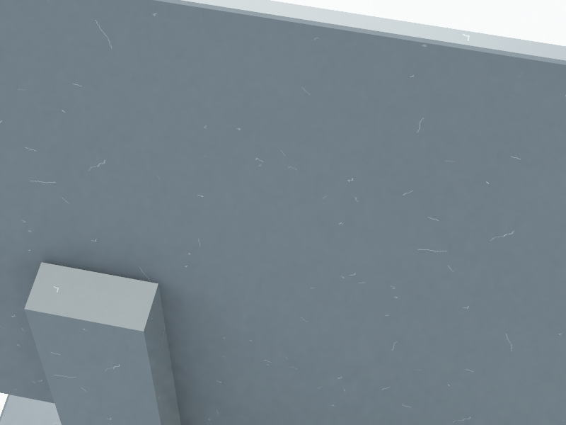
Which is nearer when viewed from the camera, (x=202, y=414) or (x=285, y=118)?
(x=285, y=118)

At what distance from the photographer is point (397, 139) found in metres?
0.512

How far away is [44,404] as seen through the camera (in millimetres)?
899

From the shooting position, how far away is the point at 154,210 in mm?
587

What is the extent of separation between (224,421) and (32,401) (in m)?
0.203

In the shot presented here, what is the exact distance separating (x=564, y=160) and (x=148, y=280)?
0.216 metres

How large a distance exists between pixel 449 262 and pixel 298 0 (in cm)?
56.6

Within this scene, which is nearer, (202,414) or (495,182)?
(495,182)

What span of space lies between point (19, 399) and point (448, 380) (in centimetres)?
35.2

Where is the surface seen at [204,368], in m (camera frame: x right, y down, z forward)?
(-0.039, 0.077, 0.697)

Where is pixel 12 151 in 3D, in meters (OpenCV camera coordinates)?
(-0.110, -0.025, 0.573)

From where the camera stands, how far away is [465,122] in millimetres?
495

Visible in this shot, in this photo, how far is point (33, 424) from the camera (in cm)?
89.2

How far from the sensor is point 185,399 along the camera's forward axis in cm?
73.1

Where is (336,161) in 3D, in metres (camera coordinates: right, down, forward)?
(0.020, -0.019, 0.531)

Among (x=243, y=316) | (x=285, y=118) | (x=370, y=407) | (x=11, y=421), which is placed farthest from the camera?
(x=11, y=421)

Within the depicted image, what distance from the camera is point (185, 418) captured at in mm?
751

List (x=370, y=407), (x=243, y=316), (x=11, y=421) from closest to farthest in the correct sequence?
(x=243, y=316) → (x=370, y=407) → (x=11, y=421)

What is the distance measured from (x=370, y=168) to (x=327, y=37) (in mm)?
73

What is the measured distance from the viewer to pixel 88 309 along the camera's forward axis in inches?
24.67

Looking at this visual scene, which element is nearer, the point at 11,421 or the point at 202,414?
the point at 202,414

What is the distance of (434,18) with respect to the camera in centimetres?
231.5

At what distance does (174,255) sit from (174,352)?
9.2 centimetres
